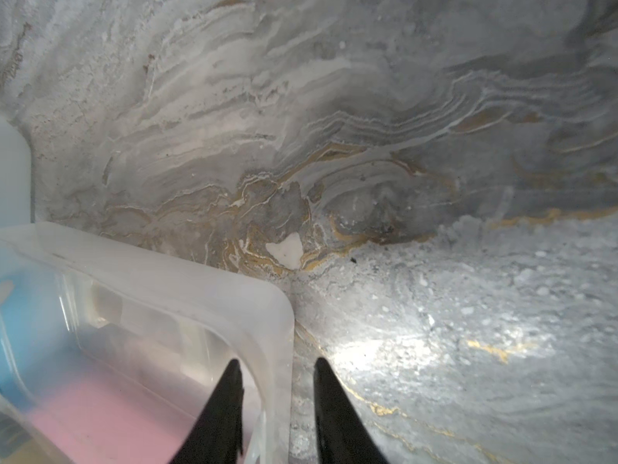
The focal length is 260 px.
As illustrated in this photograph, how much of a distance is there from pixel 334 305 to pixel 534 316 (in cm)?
7.6

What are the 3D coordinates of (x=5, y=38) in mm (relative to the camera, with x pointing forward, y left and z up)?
(175, 236, 141)

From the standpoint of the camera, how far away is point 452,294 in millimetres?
114

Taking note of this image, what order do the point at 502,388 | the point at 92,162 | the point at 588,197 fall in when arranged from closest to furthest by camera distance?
the point at 588,197, the point at 502,388, the point at 92,162

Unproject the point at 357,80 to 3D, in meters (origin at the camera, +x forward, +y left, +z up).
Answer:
(0.106, -0.019, 0.056)

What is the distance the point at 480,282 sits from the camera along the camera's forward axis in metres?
0.11

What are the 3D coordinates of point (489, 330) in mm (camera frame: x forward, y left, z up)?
(112, -71, -37)

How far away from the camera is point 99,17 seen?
14.0cm

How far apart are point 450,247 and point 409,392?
6.9 cm

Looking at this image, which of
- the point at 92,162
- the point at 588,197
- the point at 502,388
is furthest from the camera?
the point at 92,162

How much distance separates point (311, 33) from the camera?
107 millimetres

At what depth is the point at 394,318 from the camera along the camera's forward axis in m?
0.12

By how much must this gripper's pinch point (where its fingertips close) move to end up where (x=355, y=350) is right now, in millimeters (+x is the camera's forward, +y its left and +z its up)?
(39, -32, -6)

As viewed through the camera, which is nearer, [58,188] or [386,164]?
[386,164]

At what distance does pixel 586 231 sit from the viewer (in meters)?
0.10

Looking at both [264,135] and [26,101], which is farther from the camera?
[26,101]

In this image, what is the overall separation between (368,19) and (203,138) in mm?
92

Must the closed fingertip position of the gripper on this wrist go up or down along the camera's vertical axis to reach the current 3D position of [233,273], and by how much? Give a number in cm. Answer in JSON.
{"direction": "up", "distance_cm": 2.6}

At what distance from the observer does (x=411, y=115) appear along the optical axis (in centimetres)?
10.3

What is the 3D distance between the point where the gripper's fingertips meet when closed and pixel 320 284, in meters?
0.05

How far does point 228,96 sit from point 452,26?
0.09 m

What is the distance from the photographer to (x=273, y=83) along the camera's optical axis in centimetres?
11.6

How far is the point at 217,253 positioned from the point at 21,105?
0.705 ft

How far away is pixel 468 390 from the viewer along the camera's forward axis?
121 millimetres

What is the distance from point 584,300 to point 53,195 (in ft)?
1.10

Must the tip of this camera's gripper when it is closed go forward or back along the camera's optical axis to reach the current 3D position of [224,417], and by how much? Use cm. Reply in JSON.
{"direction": "back", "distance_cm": 3.1}

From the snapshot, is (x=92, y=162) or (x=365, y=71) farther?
(x=92, y=162)
